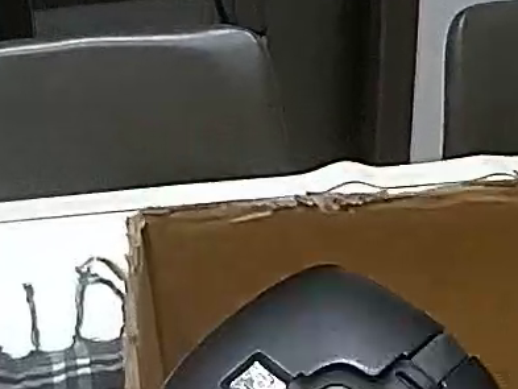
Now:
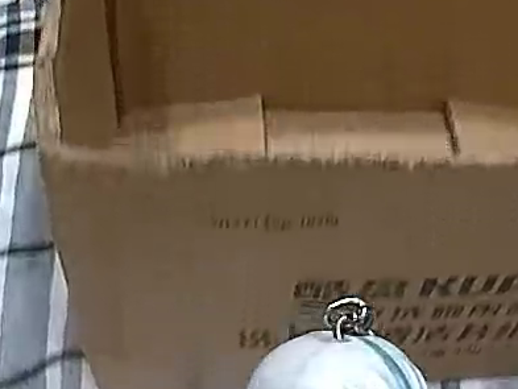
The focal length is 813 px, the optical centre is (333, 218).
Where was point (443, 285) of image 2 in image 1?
out of view
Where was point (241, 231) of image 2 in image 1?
out of view
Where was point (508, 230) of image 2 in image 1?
out of view
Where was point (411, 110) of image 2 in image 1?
out of view
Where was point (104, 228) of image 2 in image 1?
out of view
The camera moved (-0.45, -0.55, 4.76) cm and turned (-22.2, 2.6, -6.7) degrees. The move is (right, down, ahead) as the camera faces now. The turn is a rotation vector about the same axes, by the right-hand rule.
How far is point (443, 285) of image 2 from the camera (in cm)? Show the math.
Match in image 1: out of view, so can't triangulate
Estimated depth ≈ 24.2 cm
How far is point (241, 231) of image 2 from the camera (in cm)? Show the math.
Match in image 1: out of view, so can't triangulate
Estimated depth ≈ 20.5 cm
